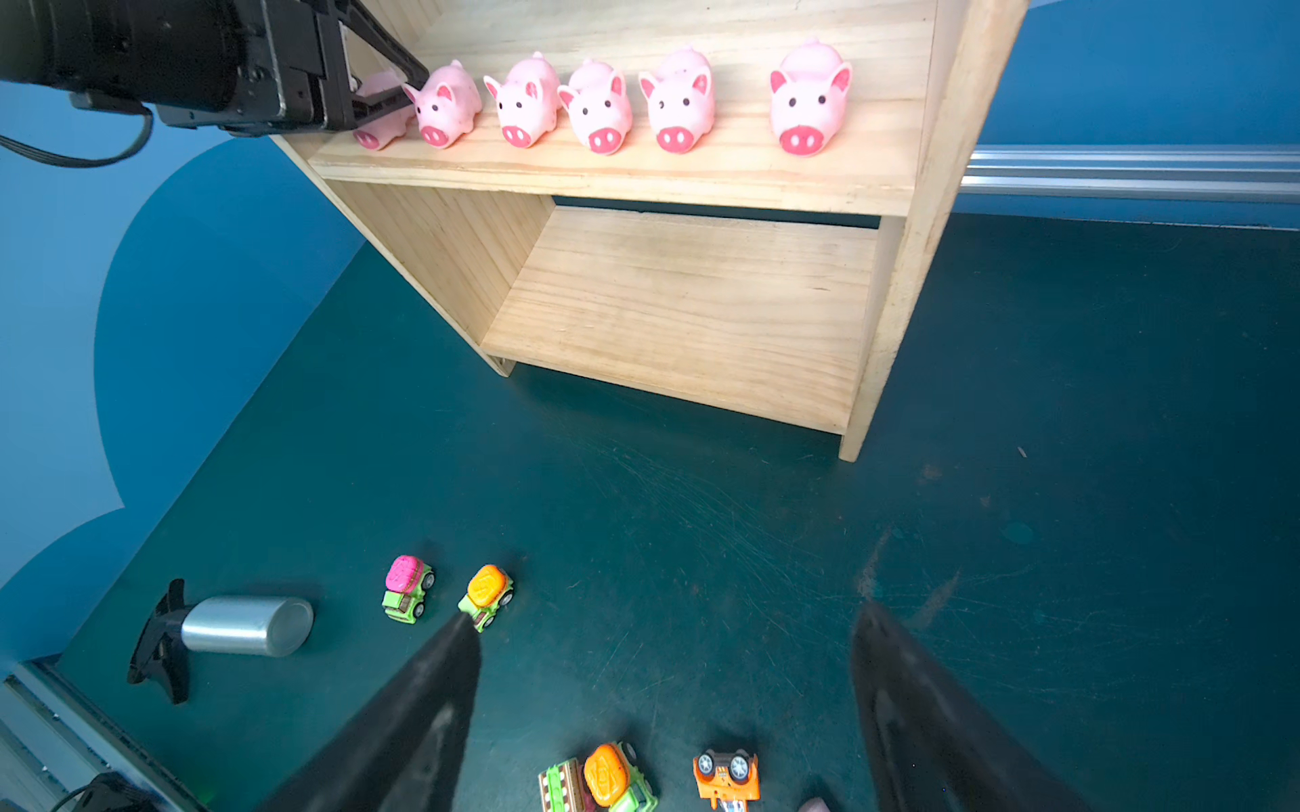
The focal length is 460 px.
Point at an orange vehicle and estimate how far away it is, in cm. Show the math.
Position in the image: (724, 771)
Edge pixels: (696, 780), (759, 780)
Apparent size = 759 - 696 = 63 px
True size: about 4.2 cm
Depth = focal length * true size / apparent size = 460 * 4.2 / 63 = 30.7 cm
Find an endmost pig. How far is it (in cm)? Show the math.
Position in the image: (810, 82)
Edge pixels: (771, 90), (845, 104)
Apparent size = sqrt((845 - 771)^2 + (104 - 90)^2) = 75 px
True size: about 3.0 cm
Depth = focal length * true size / apparent size = 460 * 3.0 / 75 = 18.4 cm
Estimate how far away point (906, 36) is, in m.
0.226
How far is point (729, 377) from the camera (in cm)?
40.6
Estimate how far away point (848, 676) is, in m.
0.336
